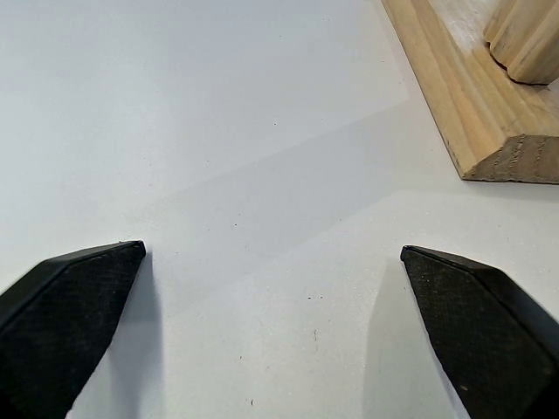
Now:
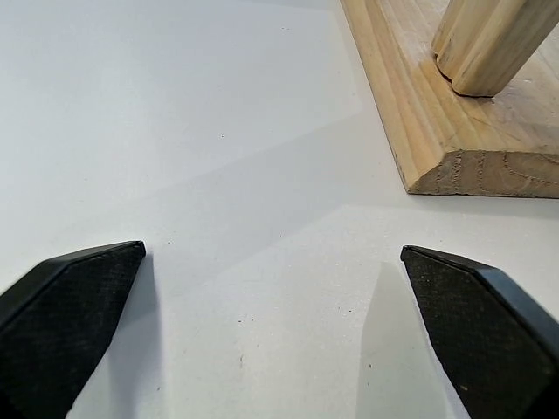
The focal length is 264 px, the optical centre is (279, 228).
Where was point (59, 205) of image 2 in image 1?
[119, 190]
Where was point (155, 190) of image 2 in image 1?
[207, 177]
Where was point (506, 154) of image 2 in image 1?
[557, 142]
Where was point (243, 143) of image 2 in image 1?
[287, 132]
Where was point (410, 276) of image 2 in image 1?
on the gripper
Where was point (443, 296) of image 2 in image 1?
on the gripper
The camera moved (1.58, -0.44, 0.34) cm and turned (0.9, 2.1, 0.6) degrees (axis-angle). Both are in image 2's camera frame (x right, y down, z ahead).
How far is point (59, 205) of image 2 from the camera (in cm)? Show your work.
Same point in image 1: (119, 190)
Lens distortion: small
Corrected for the turn = (119, 190) rotated by (-0.9, -2.1, -0.6) degrees = (105, 195)
Parallax in x = 105 − 59 = 46 px
Pixels from centre = 105 − 279 = -174 px
Depth = (focal length × move right − pixels from centre × move ahead) / parallax = (264 × 1.58 − (-174) × 0.34) / 46 = (417.12 − (-59.16)) / 46 = 476.28 / 46 = 10.4 cm
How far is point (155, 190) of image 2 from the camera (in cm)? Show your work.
Same point in image 1: (207, 177)
Lens distortion: small
Corrected for the turn = (207, 177) rotated by (-0.9, -2.1, -0.6) degrees = (196, 182)
Parallax in x = 196 − 155 = 41 px
Pixels from centre = 196 − 279 = -83 px
Depth = (focal length × move right − pixels from centre × move ahead) / parallax = (264 × 1.58 − (-83) × 0.34) / 41 = (417.12 − (-28.22)) / 41 = 445.34 / 41 = 10.9 cm
